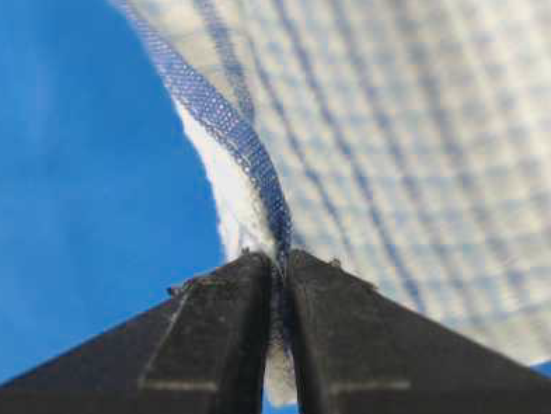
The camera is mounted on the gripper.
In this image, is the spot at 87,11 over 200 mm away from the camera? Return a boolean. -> true
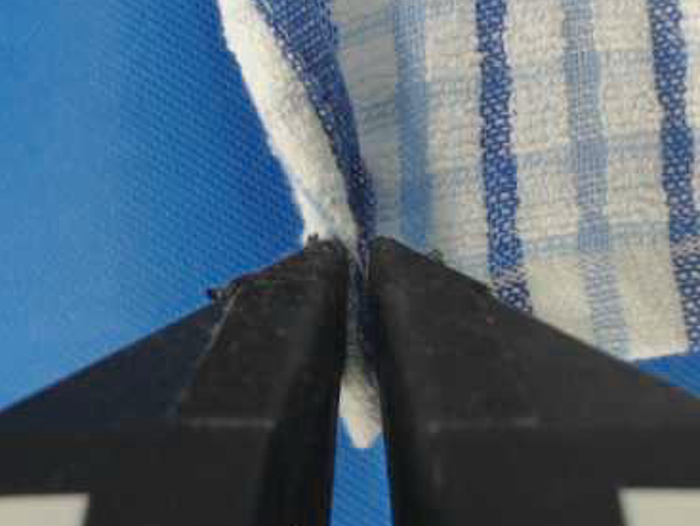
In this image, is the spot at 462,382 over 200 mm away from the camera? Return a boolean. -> false
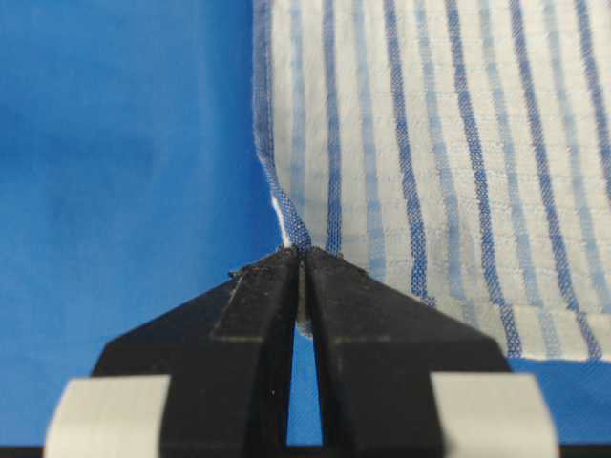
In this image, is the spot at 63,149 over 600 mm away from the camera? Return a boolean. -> false
